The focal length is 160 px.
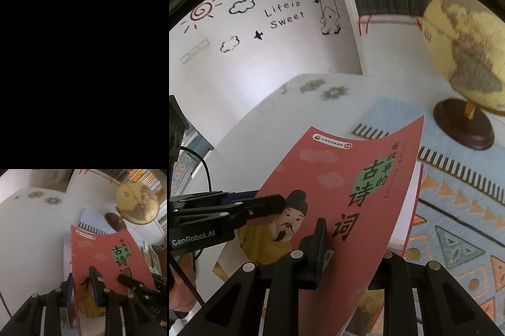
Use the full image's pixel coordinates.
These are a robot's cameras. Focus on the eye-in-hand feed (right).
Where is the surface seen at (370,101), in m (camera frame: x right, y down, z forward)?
(0.070, -0.143, 0.316)

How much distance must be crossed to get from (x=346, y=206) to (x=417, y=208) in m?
0.098

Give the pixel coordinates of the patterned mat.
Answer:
(478, 207)

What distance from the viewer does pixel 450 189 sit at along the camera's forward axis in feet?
0.559

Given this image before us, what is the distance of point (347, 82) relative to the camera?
397 millimetres

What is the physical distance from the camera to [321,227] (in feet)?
0.333

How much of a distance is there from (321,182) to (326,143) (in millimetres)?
60

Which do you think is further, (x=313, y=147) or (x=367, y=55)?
(x=367, y=55)

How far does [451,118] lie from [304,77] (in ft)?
1.628

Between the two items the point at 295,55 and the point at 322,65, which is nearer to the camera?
the point at 295,55

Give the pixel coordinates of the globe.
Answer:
(487, 59)

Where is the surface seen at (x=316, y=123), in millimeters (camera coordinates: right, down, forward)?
(-42, -91, 316)

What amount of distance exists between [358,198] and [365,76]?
0.405 meters

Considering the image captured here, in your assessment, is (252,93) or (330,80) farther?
(252,93)

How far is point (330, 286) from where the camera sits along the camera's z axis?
0.257 ft

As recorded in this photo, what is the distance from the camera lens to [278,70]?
1197 millimetres

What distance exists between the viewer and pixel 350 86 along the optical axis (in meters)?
0.380

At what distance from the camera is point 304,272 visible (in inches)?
2.63

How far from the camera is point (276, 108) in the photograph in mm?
414
